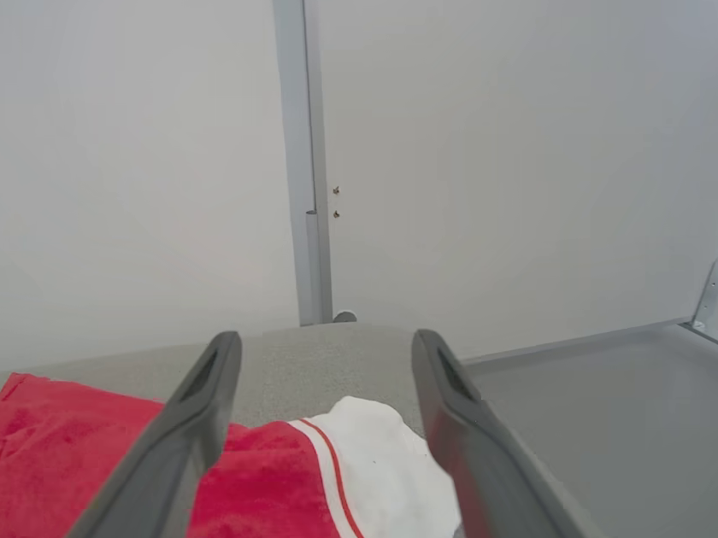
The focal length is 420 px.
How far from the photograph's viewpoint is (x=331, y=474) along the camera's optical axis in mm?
273

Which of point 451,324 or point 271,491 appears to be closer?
point 271,491

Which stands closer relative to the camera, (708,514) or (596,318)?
(708,514)

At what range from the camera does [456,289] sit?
833 millimetres

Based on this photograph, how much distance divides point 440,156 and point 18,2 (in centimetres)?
59.8

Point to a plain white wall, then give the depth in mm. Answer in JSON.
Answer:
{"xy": [26, 134], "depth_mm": 455}

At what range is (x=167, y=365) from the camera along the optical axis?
1.388ft

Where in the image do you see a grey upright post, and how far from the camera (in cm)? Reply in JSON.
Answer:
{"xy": [305, 134], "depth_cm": 62.0}

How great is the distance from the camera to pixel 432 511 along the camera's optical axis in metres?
0.268

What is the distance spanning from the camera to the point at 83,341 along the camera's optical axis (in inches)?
22.13

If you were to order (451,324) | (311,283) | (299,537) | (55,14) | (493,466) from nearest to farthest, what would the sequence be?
(493,466)
(299,537)
(55,14)
(311,283)
(451,324)

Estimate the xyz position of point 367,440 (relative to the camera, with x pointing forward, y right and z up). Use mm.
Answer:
(310, 6, -125)

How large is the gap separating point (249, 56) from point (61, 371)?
16.77 inches

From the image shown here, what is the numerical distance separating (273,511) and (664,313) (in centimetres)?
115.8

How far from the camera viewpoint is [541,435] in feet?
2.924

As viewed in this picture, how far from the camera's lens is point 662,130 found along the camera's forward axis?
85.8cm

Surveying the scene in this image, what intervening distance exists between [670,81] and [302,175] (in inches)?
28.21

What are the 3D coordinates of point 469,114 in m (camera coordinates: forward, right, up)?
(0.703, 0.178, 0.253)

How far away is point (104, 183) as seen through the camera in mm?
506
